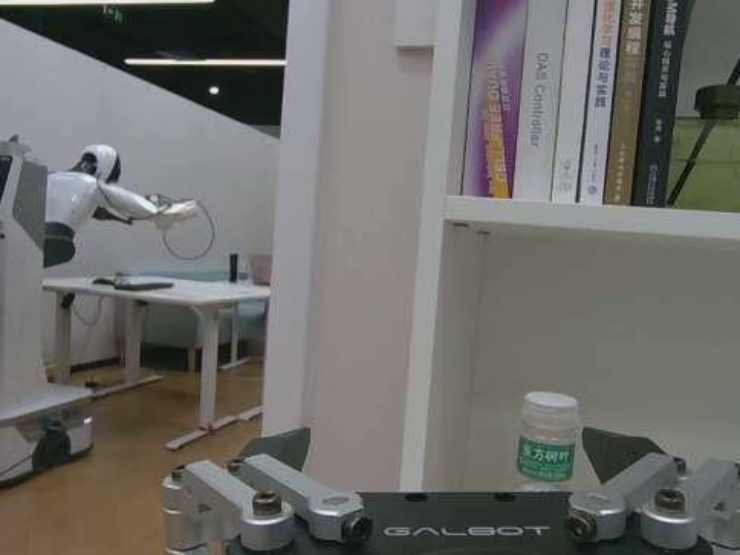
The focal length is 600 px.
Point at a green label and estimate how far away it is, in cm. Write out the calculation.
Location: (548, 462)
Endpoints: (518, 457), (572, 464)
Size in pixels = √((572 - 518)² + (464 - 457)²) = 54 px
Actual size ≈ 3.9 cm
Distance = focal length × actual size / size in pixels = 600 × 3.9 / 54 = 43.3 cm
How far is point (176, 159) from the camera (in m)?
4.81
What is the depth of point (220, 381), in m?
4.15
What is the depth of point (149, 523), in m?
2.14
